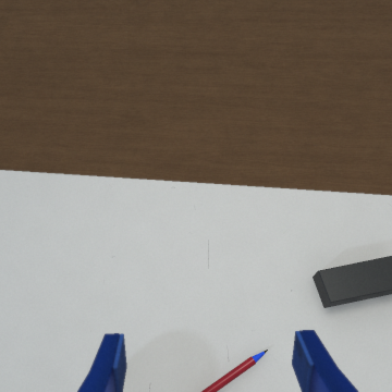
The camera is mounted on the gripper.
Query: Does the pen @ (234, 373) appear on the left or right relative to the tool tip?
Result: right
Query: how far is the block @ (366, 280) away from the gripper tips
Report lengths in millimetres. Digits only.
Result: 309
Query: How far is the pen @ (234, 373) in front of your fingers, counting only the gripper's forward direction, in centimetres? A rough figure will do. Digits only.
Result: 17
